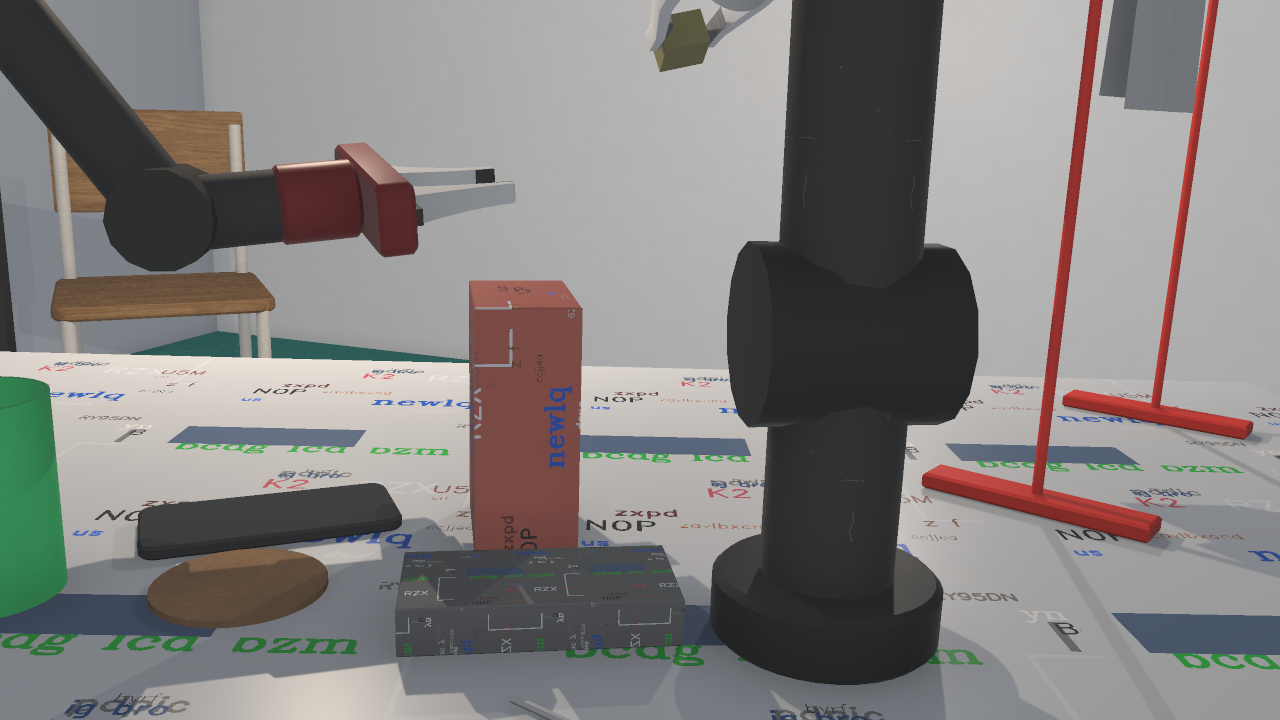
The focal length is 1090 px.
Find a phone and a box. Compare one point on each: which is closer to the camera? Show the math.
Phone: at (264, 520), depth ≈ 69.0 cm
Box: at (537, 601), depth ≈ 54.9 cm
Compare the depths: 54.9 < 69.0
Closer to the camera: box
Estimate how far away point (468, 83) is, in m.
3.640
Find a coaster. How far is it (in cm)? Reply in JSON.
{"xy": [237, 588], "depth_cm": 60.3}
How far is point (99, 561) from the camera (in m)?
0.642
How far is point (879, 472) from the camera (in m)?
0.532
